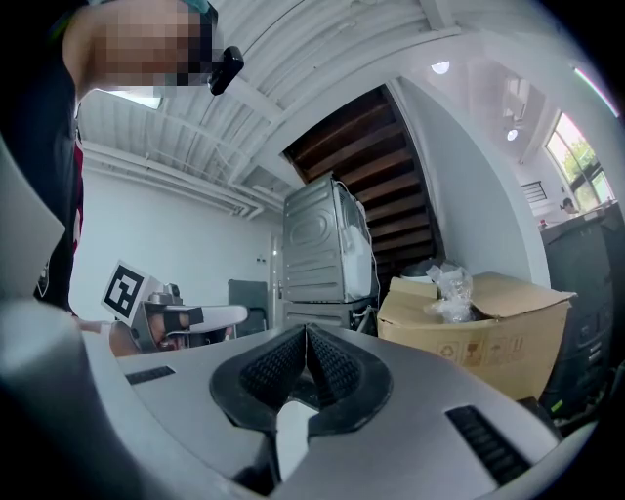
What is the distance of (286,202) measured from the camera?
3.886 feet

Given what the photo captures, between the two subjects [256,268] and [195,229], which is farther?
[256,268]

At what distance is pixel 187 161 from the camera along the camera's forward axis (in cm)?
147.9

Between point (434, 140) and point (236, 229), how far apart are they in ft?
9.05

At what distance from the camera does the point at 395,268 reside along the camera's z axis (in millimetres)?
2183

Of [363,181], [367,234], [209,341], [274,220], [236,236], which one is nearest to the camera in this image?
[209,341]

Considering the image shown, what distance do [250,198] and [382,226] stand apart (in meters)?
1.96

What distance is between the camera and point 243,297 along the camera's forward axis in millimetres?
1939

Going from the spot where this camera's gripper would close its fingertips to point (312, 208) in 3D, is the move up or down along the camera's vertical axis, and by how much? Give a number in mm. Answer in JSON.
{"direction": "up", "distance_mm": 326}

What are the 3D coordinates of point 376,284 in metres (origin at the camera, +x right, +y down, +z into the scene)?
(0.434, 0.249, 0.956)

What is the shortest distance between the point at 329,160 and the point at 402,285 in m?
1.49

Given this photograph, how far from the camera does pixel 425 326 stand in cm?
28.5

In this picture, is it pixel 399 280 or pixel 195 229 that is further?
pixel 195 229

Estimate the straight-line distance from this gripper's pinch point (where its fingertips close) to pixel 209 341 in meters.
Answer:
0.17

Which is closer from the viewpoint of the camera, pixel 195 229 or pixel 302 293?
pixel 302 293

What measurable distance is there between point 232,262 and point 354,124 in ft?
7.79

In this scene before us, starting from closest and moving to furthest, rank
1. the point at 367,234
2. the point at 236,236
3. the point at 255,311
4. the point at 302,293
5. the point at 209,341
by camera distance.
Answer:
the point at 209,341, the point at 302,293, the point at 367,234, the point at 255,311, the point at 236,236

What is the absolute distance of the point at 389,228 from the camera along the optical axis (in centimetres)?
189.4

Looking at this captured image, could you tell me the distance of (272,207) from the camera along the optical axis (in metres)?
2.37

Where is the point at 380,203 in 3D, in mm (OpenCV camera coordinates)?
(858, -577, 1752)

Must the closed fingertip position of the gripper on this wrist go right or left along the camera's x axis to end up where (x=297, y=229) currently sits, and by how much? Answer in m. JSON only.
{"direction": "left", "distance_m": 0.107}

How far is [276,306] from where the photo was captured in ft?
8.12

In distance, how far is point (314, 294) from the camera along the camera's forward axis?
2.762ft

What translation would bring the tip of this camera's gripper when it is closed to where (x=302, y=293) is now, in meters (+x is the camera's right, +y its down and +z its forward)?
(-0.063, 0.230, 0.798)

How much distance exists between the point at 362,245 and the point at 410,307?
51.0 cm

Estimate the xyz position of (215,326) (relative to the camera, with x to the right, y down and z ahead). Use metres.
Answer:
(-0.119, 0.095, 0.147)

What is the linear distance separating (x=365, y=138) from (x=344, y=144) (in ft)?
0.78
